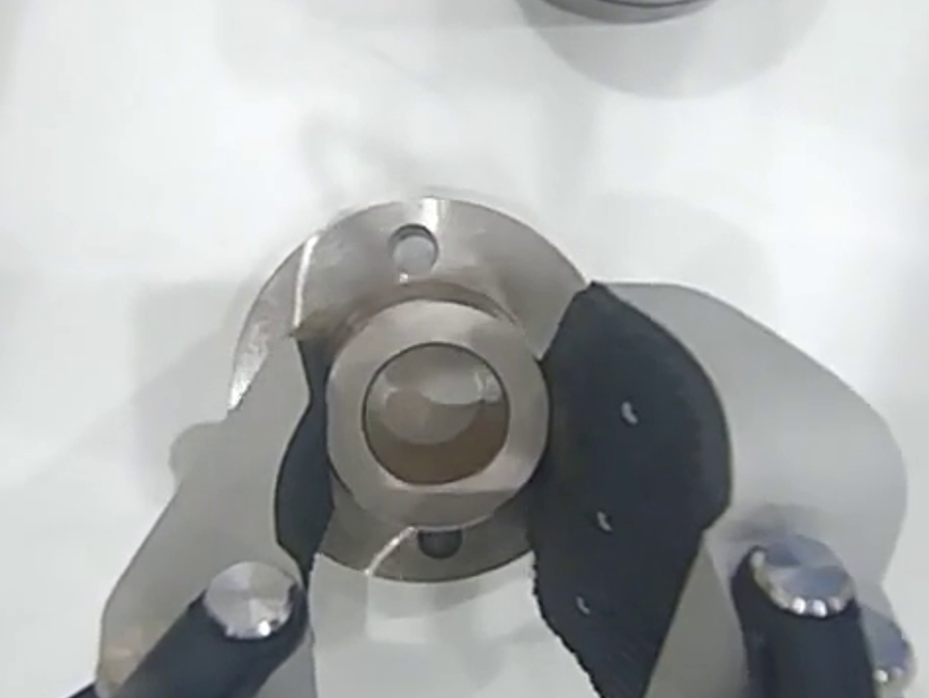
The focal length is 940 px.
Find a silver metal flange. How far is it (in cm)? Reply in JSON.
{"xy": [432, 304], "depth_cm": 12.1}
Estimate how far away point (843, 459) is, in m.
0.090
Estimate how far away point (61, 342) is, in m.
0.139
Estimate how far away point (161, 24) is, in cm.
13.5
